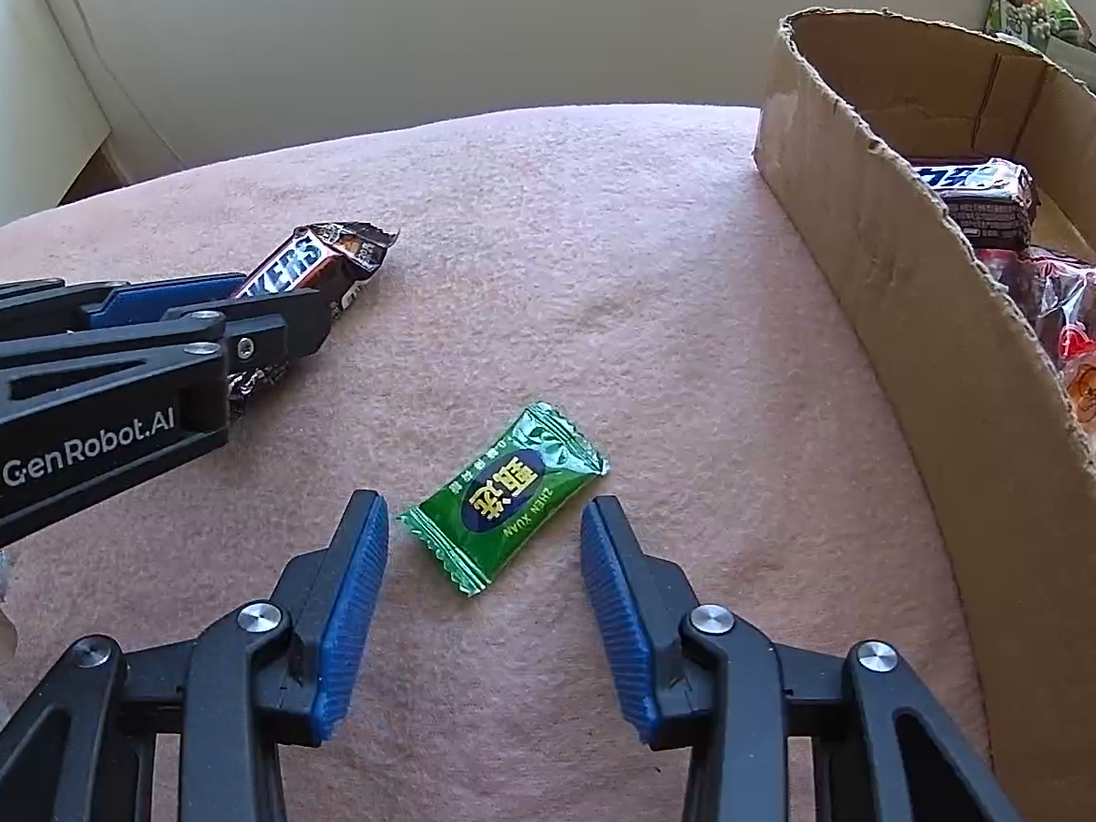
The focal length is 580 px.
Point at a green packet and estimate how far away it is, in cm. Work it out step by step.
Pixel: (504, 496)
Edge pixels: (436, 557), (580, 432)
Size in the image = sqrt((580 - 436)^2 + (557 - 432)^2) = 191 px
Real size: about 4.4 cm
Depth = focal length * real size / size in the image = 580 * 4.4 / 191 = 13.4 cm
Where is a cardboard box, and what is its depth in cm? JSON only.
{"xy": [847, 140], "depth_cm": 11.0}
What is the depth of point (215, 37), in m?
0.523
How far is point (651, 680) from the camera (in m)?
0.069
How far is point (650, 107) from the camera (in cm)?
21.8
